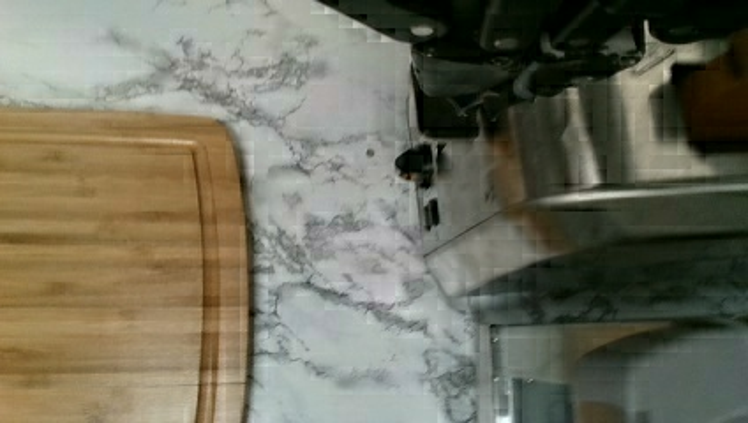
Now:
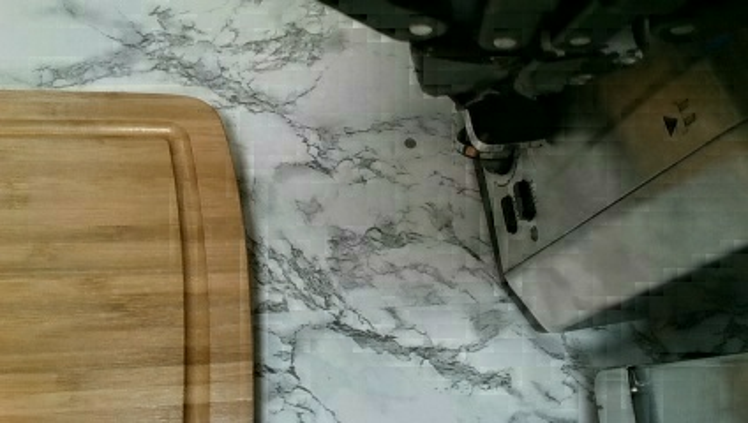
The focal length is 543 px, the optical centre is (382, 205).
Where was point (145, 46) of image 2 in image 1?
[173, 70]
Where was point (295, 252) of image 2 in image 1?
[280, 232]
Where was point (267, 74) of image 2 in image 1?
[264, 95]
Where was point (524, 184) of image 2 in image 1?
[435, 202]
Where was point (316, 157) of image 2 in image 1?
[299, 162]
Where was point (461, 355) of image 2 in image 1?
[394, 308]
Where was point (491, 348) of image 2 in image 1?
[415, 304]
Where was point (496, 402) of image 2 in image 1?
[415, 341]
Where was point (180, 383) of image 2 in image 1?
[200, 318]
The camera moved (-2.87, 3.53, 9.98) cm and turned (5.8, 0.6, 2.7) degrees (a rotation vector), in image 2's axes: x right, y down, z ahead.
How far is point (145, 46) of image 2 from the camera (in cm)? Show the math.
Same point in image 1: (173, 70)
Lens distortion: small
Without the rotation = (173, 70) rotated by (-5.8, -0.6, -2.7) degrees = (166, 137)
Disparity in y = 137 - 46 = 91 px
Pixels from centre = 137 - 205 = -68 px
Depth = (focal length · move down - pixels from centre · move ahead) / disparity = (543 · 3.53 - (-68) · 9.98) / 91 = (1916.79 - (-678.64)) / 91 = 2595.43 / 91 = 28.5 cm
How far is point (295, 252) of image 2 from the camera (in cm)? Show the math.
Same point in image 1: (280, 232)
Lens distortion: small
Without the rotation = (280, 232) rotated by (-5.8, -0.6, -2.7) degrees = (276, 293)
Disparity in y = 293 - 252 = 41 px
Pixels from centre = 293 - 205 = 88 px
Depth = (focal length · move down - pixels from centre · move ahead) / disparity = (543 · 3.53 - 88 · 9.98) / 41 = (1916.79 - 878.24) / 41 = 1038.55 / 41 = 25.3 cm
